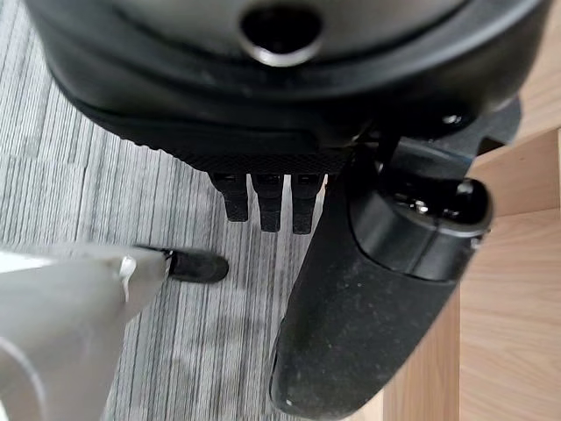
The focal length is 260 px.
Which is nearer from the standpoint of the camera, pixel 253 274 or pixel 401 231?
pixel 401 231

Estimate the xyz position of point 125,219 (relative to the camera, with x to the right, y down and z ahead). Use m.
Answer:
(-0.331, -0.004, 0.528)

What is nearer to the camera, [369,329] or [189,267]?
[369,329]

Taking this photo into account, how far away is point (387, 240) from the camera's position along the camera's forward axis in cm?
6.1

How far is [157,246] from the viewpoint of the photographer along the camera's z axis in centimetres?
54.0

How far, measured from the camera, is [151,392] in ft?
1.709

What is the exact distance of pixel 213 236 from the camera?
0.578 metres

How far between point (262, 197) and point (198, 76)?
12.1cm

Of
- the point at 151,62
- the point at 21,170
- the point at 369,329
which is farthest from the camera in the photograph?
the point at 21,170

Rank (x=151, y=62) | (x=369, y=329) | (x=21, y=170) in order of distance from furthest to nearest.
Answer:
1. (x=21, y=170)
2. (x=369, y=329)
3. (x=151, y=62)

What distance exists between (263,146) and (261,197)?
0.105 m

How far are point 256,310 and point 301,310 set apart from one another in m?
0.545

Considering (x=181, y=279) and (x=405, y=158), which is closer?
(x=405, y=158)

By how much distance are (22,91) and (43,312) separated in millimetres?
579

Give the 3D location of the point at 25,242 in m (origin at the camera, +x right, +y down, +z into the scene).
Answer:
(-0.477, 0.037, 0.473)

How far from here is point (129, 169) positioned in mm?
539

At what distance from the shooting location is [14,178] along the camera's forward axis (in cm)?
47.5

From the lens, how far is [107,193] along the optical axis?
522mm

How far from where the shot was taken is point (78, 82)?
48 millimetres

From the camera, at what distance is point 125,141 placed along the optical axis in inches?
21.43

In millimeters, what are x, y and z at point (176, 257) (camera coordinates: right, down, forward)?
(-231, 71, 528)

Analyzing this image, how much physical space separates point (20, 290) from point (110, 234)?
1.340ft

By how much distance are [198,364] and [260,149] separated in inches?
23.85
